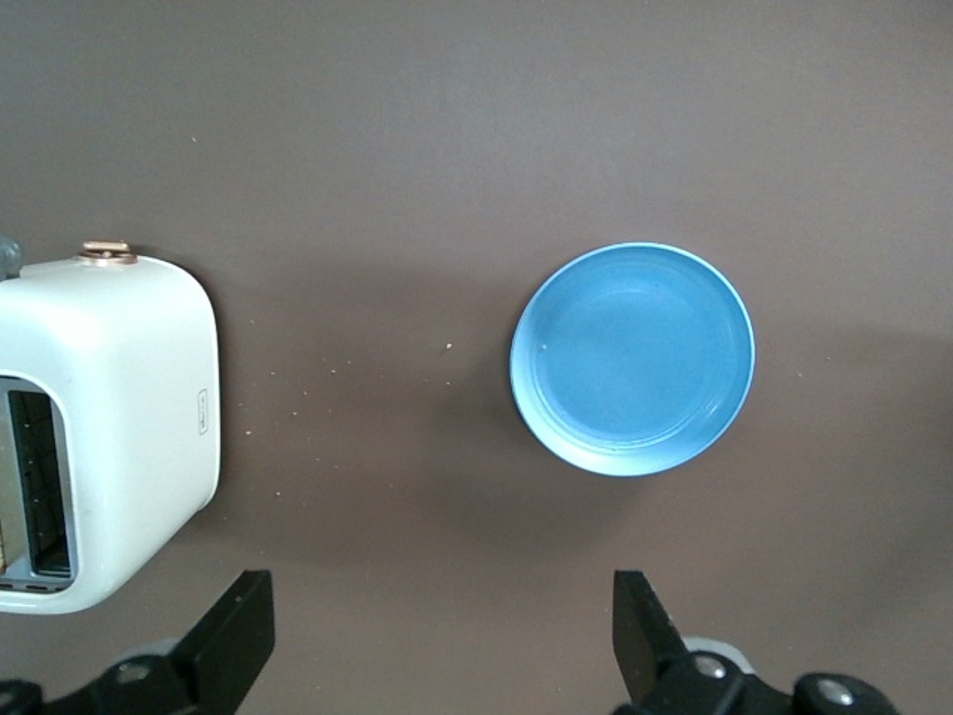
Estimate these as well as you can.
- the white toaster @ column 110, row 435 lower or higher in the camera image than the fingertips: higher
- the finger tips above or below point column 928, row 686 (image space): above
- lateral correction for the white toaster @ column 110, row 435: left
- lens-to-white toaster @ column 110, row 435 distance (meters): 0.355
